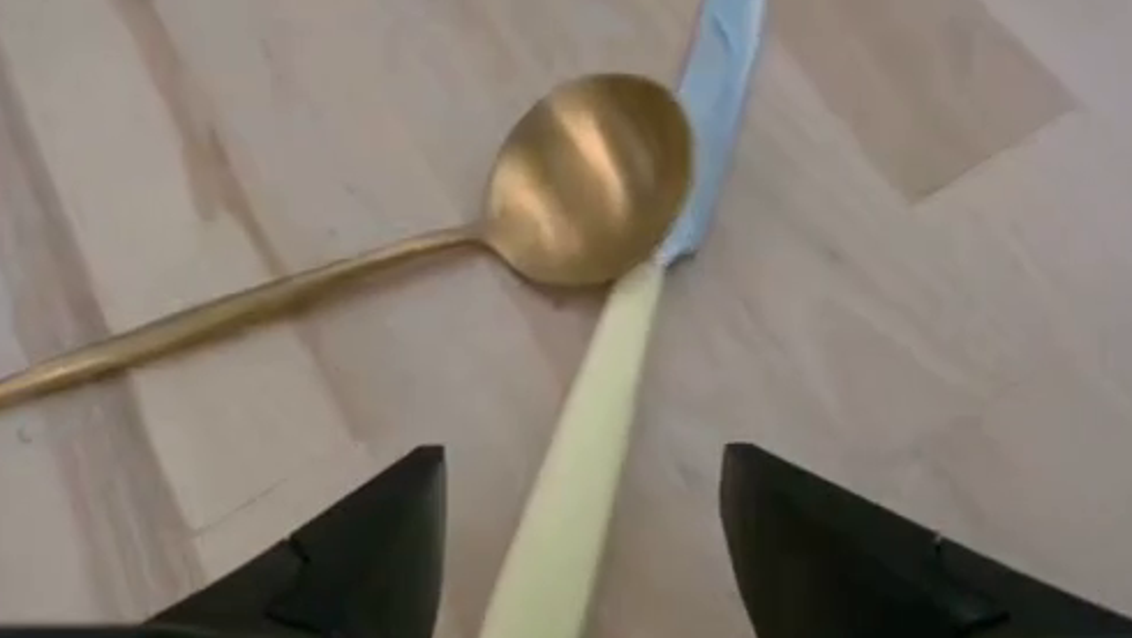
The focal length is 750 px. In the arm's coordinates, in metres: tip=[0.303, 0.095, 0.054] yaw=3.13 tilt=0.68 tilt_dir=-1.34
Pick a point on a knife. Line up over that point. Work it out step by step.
Knife: at (548, 572)
Spot straight below the gripper: (609, 508)
Gap right in the image ≈ -0.013 m
Gap up in the image ≈ -0.014 m
Image right, in the arm's axes = (cos(yaw), sin(yaw)) = (cos(3.13), sin(3.13)) = (-1.000, 0.012)
Image up, in the arm's axes = (-sin(yaw), cos(yaw)) = (-0.012, -1.000)
Move = gap right × image right + gap up × image up = -0.013 × (-1.000, 0.012) + (-0.014) × (-0.012, -1.000) = (0.013, 0.014) m
Goal = tip + move = (0.303, 0.095) + (0.013, 0.014) = (0.316, 0.109) m
Distance to move = √(0.013² + 0.014²) = 0.019 m
Lined up before the move (within 0.02 m)? 0.019 < 0.02, so yes
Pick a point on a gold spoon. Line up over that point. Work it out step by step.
Gold spoon: at (590, 176)
Spot straight below the gripper: (609, 508)
Gap right in the image ≈ -0.001 m
Gap up in the image ≈ 0.075 m
Image right, in the arm's axes = (cos(yaw), sin(yaw)) = (cos(3.13), sin(3.13)) = (-1.000, 0.012)
Image up, in the arm's axes = (-sin(yaw), cos(yaw)) = (-0.012, -1.000)
Move = gap right × image right + gap up × image up = -0.001 × (-1.000, 0.012) + 0.075 × (-0.012, -1.000) = (0.000, -0.075) m
Goal = tip + move = (0.303, 0.095) + (0.000, -0.075) = (0.303, 0.020) m
Distance to move = √(0.000² + (-0.075)²) = 0.075 m
Lined up before the move (within 0.02 m)? 0.075 ≥ 0.02, so no
